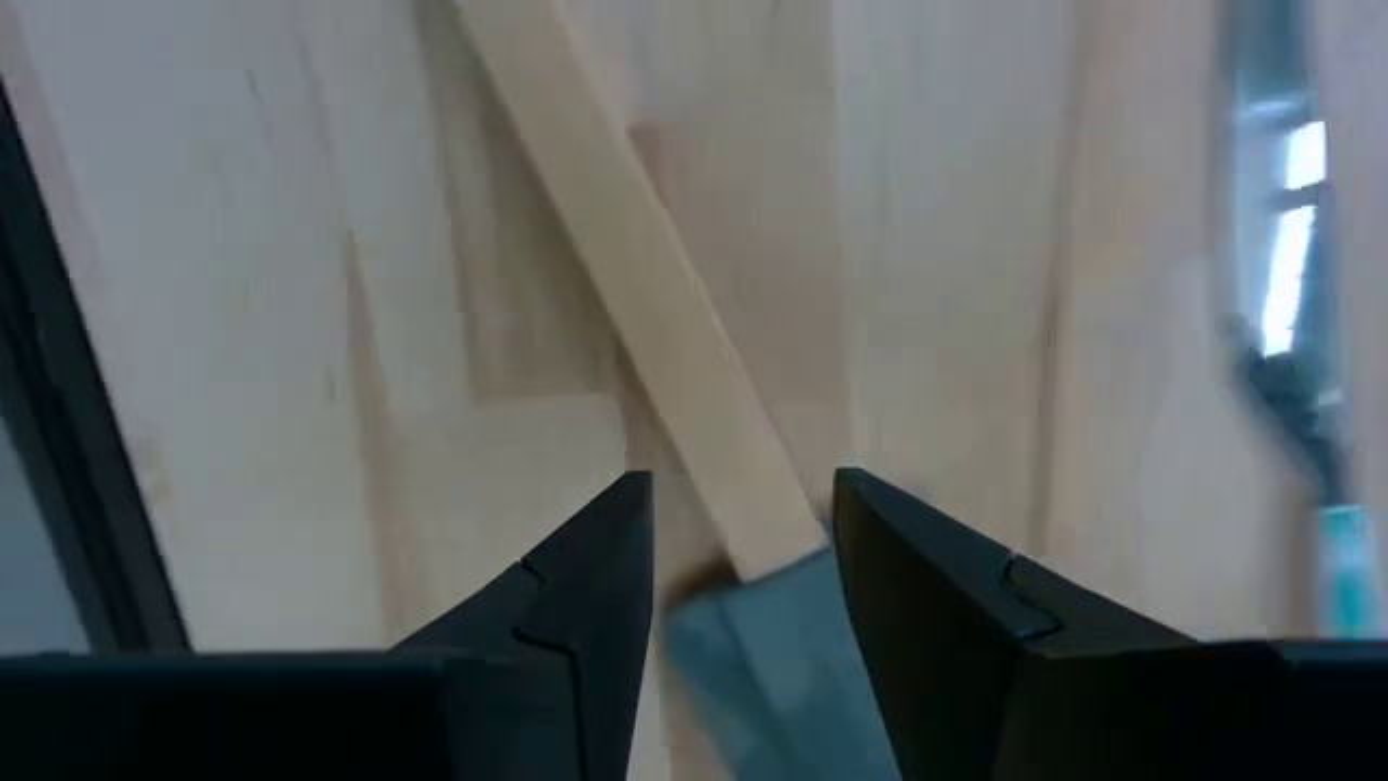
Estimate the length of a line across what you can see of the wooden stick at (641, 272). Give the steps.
Real size ~ 1.8 cm
Edges: (598, 294), (684, 251)
Size in the image = sqrt((684 - 598)**2 + (294 - 251)**2) = 96 px
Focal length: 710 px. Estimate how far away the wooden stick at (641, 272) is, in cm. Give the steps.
Distance = focal length * real size / size in the image = 710 * 1.8 / 96 = 13.3 cm
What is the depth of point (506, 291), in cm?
13.1
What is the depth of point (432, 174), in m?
0.125
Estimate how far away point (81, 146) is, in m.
0.123
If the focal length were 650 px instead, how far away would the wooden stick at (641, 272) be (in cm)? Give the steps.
Distance = focal length * real size / size in the image = 650 * 1.8 / 96 = 12.2 cm
